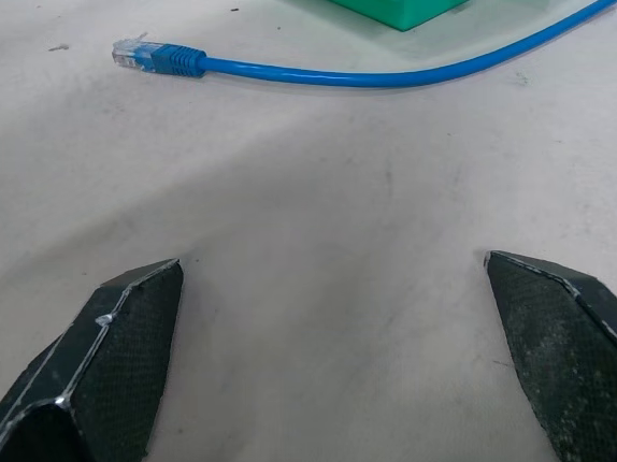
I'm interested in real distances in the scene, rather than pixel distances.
The vector from the spot at pixel (249, 29) to the spot at pixel (278, 118) has a length of 67 mm.
Measured in 3D, the distance from the spot at pixel (26, 226) to the spot at pixel (282, 326) is 80 mm.
The estimated distance from the spot at pixel (196, 197) to the spot at pixel (345, 205) is 43 mm.
